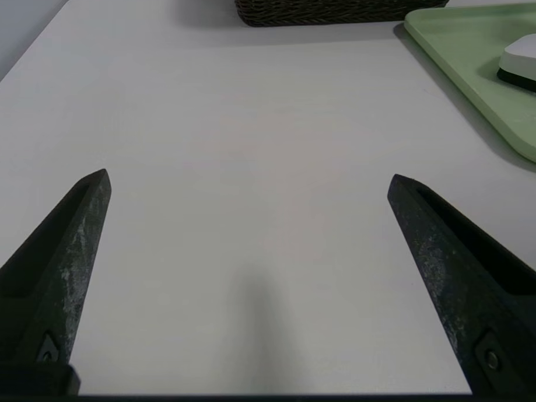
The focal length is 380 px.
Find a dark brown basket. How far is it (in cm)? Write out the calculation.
Position in the image: (273, 3)
Edge pixels: (235, 4), (444, 4)
Span in the image = 444 - 235 = 209 px
Actual span ~ 23.0 cm
Distance from the camera = focal length * actual span / span in the image = 380 * 23.0 / 209 = 41.8 cm
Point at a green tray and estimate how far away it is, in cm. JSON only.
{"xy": [465, 35], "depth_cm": 38.8}
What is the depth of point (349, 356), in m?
0.168
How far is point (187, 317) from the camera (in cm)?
18.6
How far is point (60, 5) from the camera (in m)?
0.532
